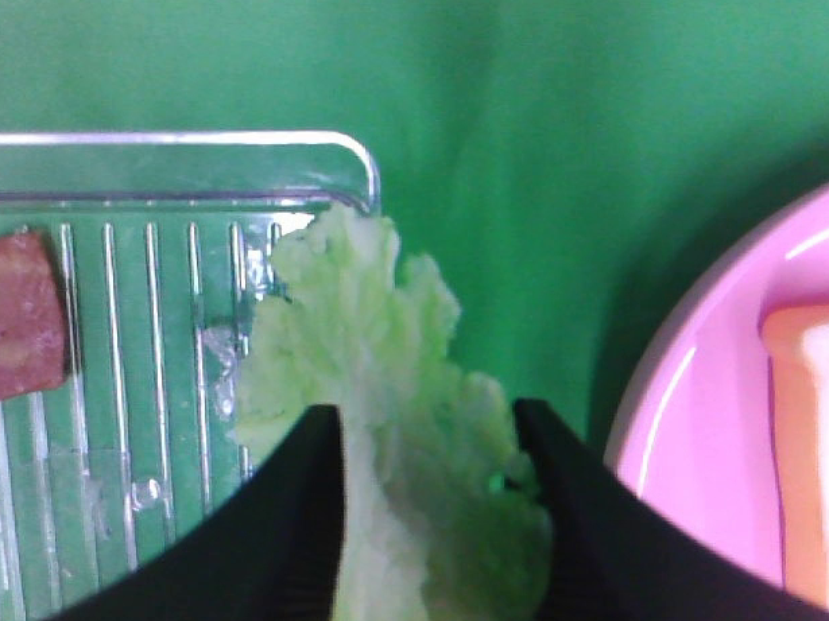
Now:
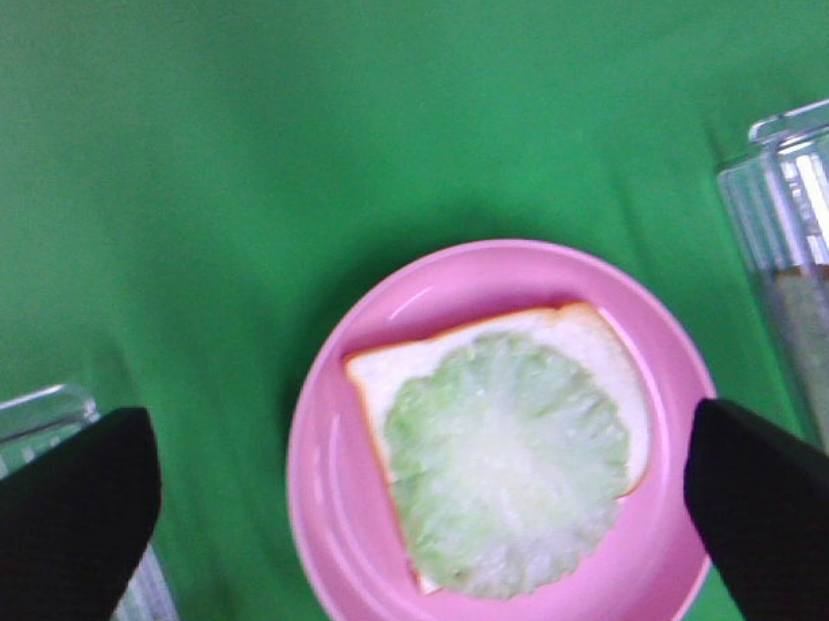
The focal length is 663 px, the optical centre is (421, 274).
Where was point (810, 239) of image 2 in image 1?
out of view
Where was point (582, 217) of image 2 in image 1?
out of view
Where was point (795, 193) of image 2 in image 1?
out of view
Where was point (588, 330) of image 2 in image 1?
out of view
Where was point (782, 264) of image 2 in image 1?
out of view
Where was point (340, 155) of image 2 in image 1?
out of view
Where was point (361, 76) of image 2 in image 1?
out of view
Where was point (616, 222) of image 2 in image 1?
out of view
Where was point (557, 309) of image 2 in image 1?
out of view
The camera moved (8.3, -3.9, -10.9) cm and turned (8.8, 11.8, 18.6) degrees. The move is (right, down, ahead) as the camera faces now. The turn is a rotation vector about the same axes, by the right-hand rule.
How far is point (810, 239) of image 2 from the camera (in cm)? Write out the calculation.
Same point in image 1: out of view, so can't triangulate
Depth by eye ≈ 38.6 cm
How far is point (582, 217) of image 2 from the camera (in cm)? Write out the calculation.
Same point in image 1: out of view, so can't triangulate
Depth by eye ≈ 34.8 cm
